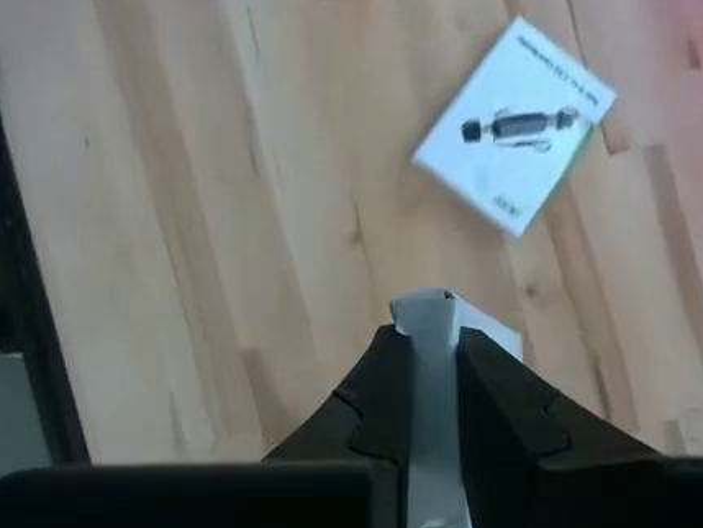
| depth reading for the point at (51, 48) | 32.0 centimetres |
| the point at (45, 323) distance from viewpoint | 31.1 centimetres |
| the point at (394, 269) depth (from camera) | 32.9 centimetres |
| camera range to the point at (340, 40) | 33.4 centimetres |
